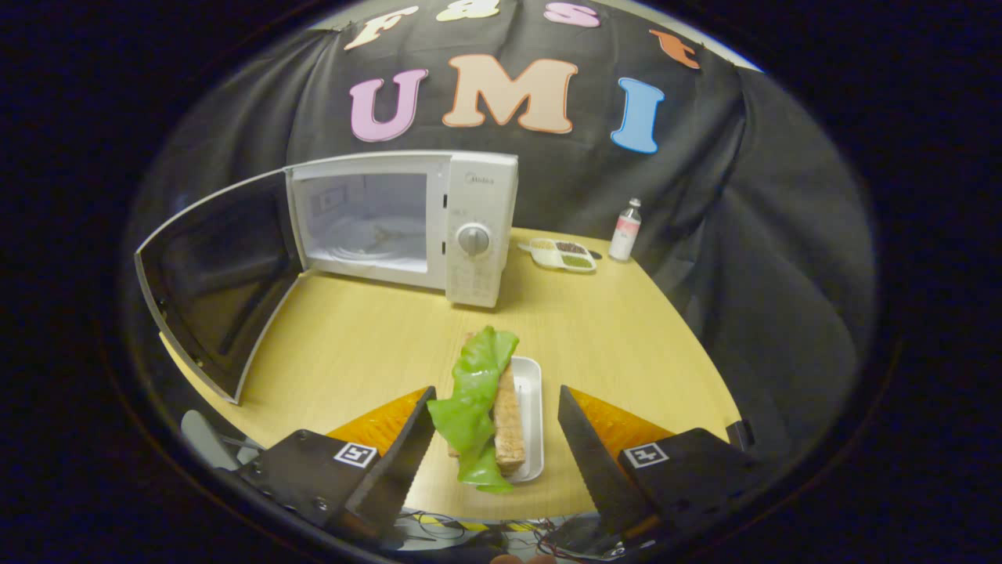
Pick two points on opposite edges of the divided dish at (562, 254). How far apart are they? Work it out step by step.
True size ≈ 19.5 cm
Opposite edges: (522, 249), (595, 260)
Apparent size = √((595 − 522)² + (260 − 249)²) = 74 px
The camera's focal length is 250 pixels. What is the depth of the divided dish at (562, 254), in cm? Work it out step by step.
Depth = focal length × true size / apparent size = 250 × 19.5 / 74 = 65.9 cm
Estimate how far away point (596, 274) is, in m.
0.586
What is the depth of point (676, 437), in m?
0.067
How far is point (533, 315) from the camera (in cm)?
42.8
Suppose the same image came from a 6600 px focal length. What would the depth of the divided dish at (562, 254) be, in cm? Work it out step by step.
Depth = focal length × true size / apparent size = 6600 × 19.5 / 74 = 1739.2 cm
